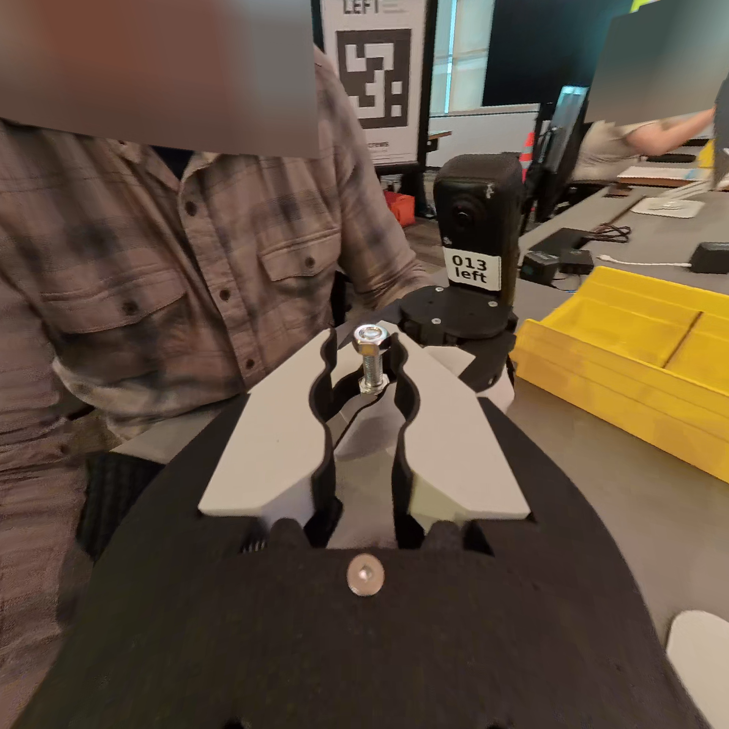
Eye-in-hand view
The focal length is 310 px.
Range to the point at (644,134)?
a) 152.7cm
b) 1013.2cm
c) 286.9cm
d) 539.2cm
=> a
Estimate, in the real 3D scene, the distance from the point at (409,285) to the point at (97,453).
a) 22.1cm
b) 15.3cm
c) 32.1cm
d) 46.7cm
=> d
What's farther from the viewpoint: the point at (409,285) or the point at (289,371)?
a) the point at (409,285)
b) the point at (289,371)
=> a
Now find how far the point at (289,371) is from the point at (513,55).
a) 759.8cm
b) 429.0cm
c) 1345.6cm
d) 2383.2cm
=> b
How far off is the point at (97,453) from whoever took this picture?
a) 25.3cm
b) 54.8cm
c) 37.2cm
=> c
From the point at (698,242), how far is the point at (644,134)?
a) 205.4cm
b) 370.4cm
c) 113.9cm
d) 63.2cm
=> c
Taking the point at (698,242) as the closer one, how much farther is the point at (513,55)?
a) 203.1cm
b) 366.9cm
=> a
